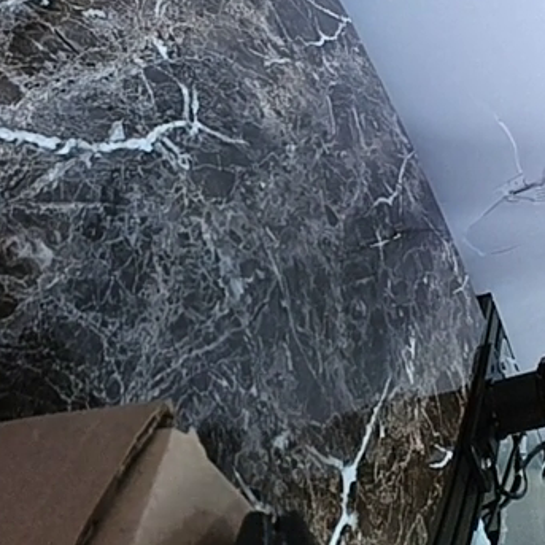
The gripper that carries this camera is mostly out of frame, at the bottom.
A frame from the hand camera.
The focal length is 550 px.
does the tool need to go right to center on the box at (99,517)
Return JSON. Answer: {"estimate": false}
What distance separates the box from the camera (m)? No need to be exact. Return JSON. Answer: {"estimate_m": 0.08}
